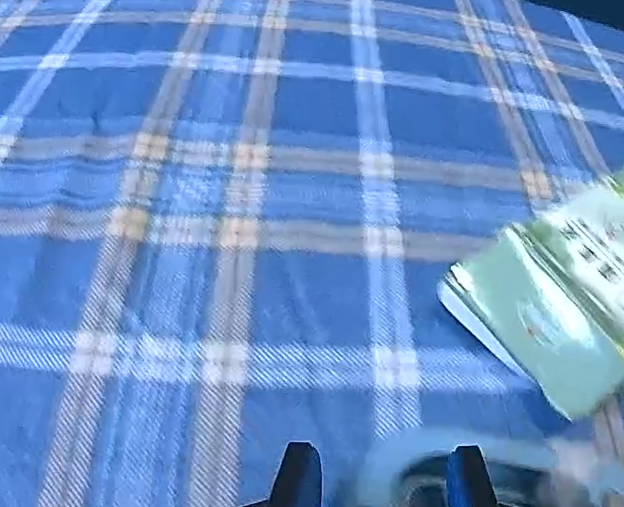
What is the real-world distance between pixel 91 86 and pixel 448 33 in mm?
194

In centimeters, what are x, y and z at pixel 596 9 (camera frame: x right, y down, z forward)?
(35.9, -33.2, 63.4)

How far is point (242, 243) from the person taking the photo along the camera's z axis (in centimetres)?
18.2

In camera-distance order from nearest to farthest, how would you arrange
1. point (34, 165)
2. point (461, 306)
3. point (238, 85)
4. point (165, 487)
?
point (165, 487), point (461, 306), point (34, 165), point (238, 85)

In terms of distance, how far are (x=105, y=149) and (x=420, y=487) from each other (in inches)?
6.39

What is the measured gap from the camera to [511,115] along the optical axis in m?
0.253

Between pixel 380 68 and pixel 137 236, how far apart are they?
14.9cm

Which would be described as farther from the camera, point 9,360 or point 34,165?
point 34,165

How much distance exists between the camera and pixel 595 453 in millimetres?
141

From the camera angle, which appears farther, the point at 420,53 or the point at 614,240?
the point at 420,53

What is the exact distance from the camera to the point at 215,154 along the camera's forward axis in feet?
0.689

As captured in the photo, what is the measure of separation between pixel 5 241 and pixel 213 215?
0.239 ft

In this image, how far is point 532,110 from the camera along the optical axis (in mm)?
259

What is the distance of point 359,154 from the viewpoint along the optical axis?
0.713 feet

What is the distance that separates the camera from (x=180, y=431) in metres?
0.138

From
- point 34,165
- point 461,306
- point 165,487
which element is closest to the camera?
point 165,487

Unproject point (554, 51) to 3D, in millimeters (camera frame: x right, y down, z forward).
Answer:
(144, -128, 313)

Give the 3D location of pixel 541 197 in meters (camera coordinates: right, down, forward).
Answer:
(0.091, -0.024, 0.215)

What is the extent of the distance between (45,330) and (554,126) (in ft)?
0.762

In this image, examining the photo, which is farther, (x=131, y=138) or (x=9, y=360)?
(x=131, y=138)

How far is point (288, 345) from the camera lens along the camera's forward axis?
0.159 meters

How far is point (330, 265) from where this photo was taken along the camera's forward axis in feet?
0.589

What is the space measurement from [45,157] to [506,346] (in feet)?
0.581
